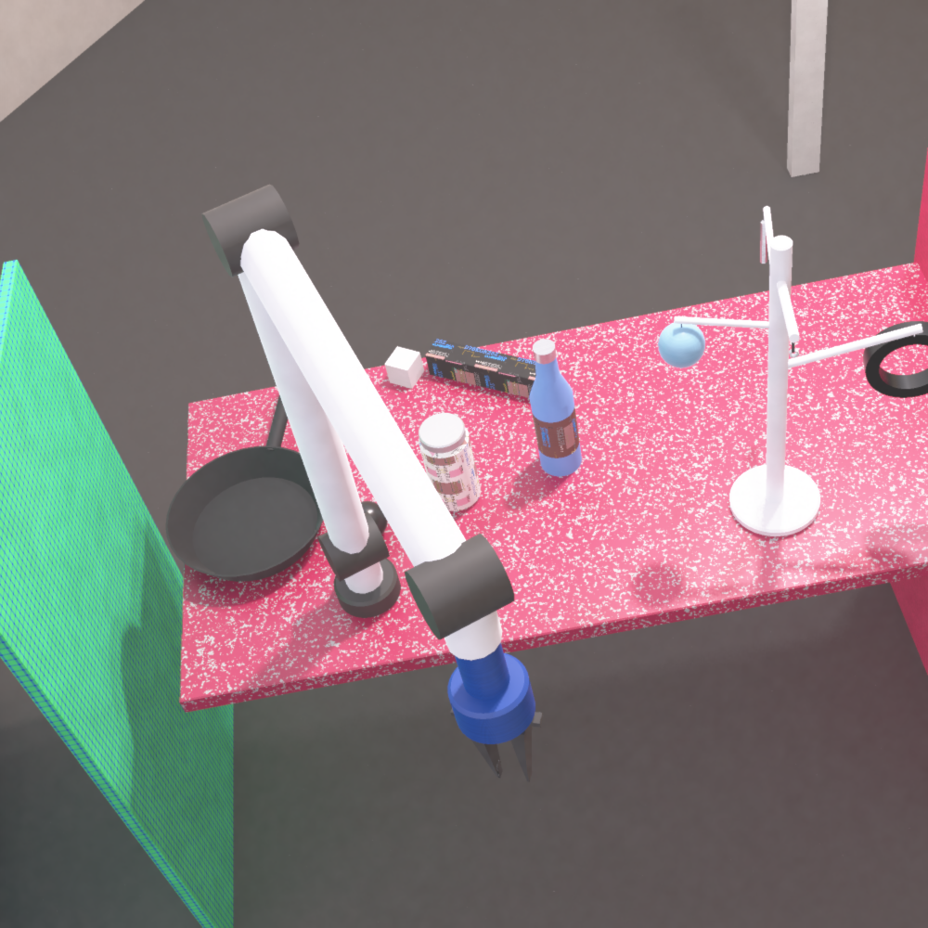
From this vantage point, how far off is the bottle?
Around 6.1 ft.
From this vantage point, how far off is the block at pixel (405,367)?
Around 6.9 ft.
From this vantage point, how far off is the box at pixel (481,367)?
Around 6.8 ft.
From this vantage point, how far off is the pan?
Around 6.6 ft.
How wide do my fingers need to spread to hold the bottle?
About 0.2 ft, judging by the image.
